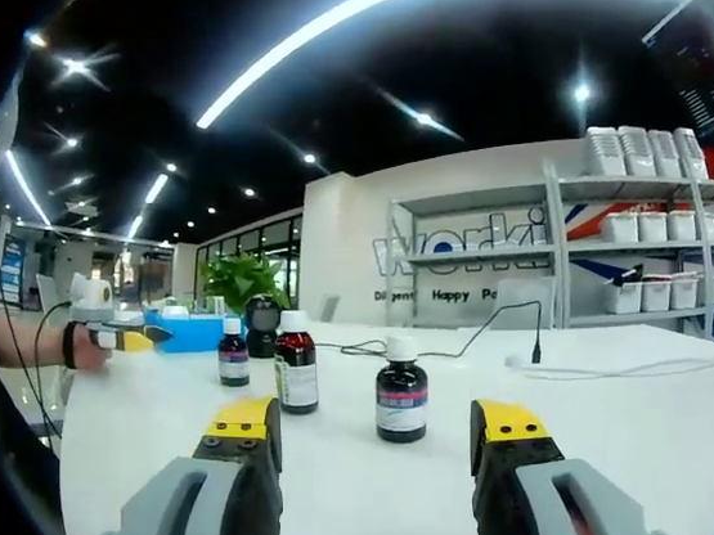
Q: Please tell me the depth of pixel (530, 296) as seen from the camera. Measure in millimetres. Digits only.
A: 1525
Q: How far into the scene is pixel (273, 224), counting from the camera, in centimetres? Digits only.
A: 537.2
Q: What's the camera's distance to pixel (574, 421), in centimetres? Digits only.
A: 17.4
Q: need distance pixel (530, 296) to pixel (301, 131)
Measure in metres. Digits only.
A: 2.934
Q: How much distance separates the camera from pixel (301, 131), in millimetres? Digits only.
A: 2934
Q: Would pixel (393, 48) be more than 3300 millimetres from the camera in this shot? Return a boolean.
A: False
